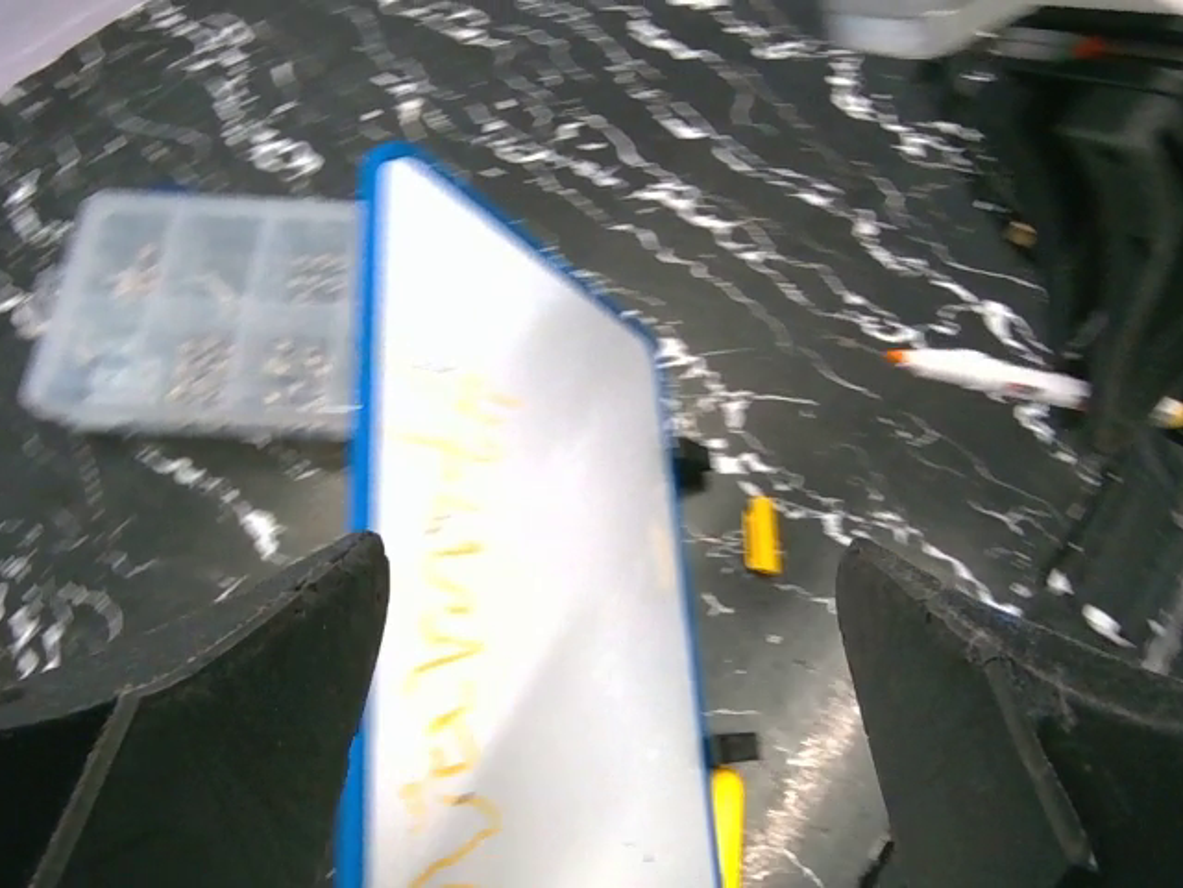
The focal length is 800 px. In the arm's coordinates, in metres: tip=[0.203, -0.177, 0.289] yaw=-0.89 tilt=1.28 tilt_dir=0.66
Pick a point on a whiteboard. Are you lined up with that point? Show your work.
Whiteboard: at (529, 750)
Going straight down, the gripper lands at: (581, 669)
Offset right in the image ≈ -0.018 m
Offset up in the image ≈ -0.030 m
Image right, in the arm's axes = (cos(yaw), sin(yaw)) = (cos(-0.89), sin(-0.89)) = (0.629, -0.777)
Image up, in the arm's axes = (-sin(yaw), cos(yaw)) = (0.777, 0.629)
Move = offset right · image right + offset up · image up = -0.018 · (0.629, -0.777) + (-0.030) · (0.777, 0.629) = (-0.035, -0.005) m
Target = tip + move = (0.203, -0.177) + (-0.035, -0.005) = (0.168, -0.182) m
Length of the move = √((-0.035)² + (-0.005)²) = 0.035 m
Lined up (within 0.02 m)? 0.035 ≥ 0.02, so no
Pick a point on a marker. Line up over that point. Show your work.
Marker: at (1030, 389)
Going straight down, the gripper lands at: (581, 669)
Offset right in the image ≈ 0.138 m
Offset up in the image ≈ 0.075 m
Image right, in the arm's axes = (cos(yaw), sin(yaw)) = (cos(-0.89), sin(-0.89)) = (0.629, -0.777)
Image up, in the arm's axes = (-sin(yaw), cos(yaw)) = (0.777, 0.629)
Move = offset right · image right + offset up · image up = 0.138 · (0.629, -0.777) + 0.075 · (0.777, 0.629) = (0.145, -0.060) m
Target = tip + move = (0.203, -0.177) + (0.145, -0.060) = (0.348, -0.237) m
Length of the move = √(0.145² + (-0.060)²) = 0.157 m
Lined up already (within 0.02 m)? 0.157 ≥ 0.02, so no
